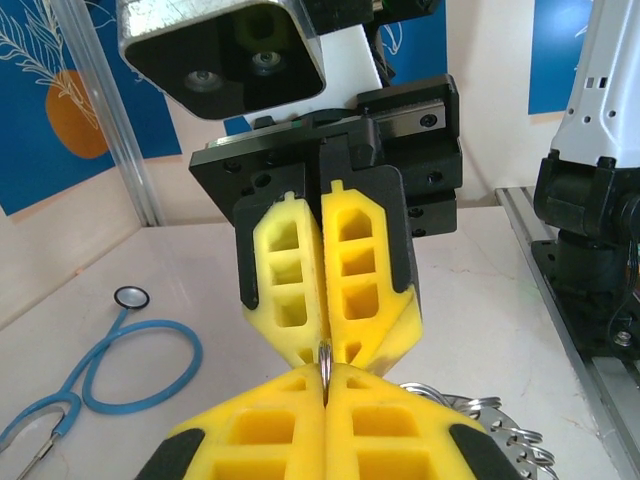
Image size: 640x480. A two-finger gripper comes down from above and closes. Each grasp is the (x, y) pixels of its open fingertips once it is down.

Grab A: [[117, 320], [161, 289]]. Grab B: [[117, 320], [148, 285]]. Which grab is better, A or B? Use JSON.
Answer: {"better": "B", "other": "slips"}

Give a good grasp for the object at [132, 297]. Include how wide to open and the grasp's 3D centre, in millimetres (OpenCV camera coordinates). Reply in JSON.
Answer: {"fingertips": [[114, 318], [145, 286]], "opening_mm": 75, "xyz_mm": [-265, 87, 546]}

